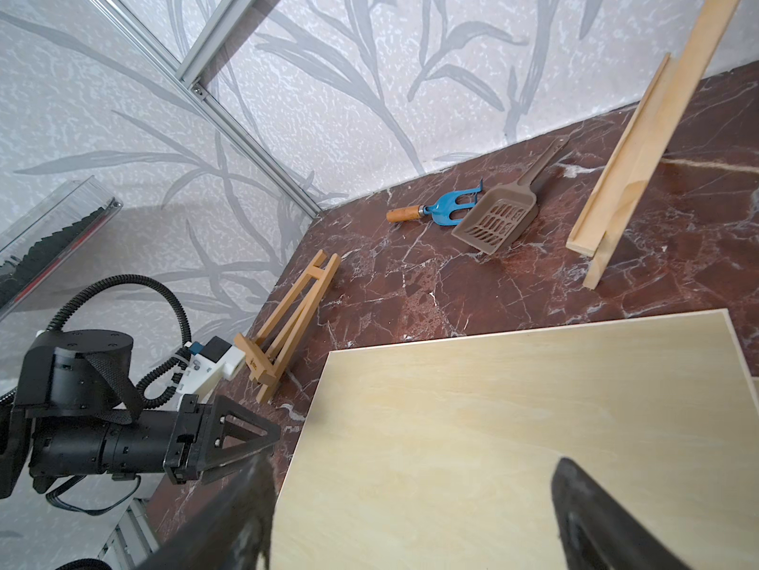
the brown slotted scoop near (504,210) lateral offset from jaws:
13.0cm right.
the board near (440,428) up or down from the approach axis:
Down.
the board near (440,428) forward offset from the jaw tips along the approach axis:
17.3cm.
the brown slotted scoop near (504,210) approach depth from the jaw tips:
39.0cm.
